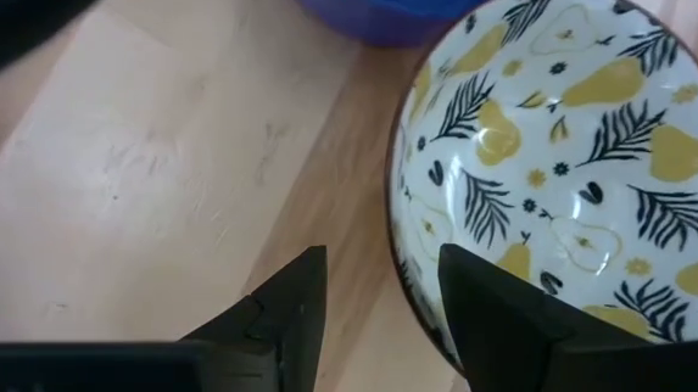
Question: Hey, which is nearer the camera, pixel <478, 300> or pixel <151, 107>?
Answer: Between pixel <478, 300> and pixel <151, 107>, the one that comes first in depth is pixel <478, 300>.

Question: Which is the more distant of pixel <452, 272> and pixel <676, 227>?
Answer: Ranking pixel <452, 272> and pixel <676, 227> by depth, the farther comes out as pixel <676, 227>.

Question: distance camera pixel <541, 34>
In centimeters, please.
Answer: Pixel <541, 34> has a depth from the camera of 12.6 centimetres.

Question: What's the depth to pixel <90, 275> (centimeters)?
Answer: Measured from the camera, pixel <90, 275> is 13.0 centimetres away.

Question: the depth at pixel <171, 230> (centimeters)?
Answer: From the lens, pixel <171, 230> is about 13.7 centimetres away.

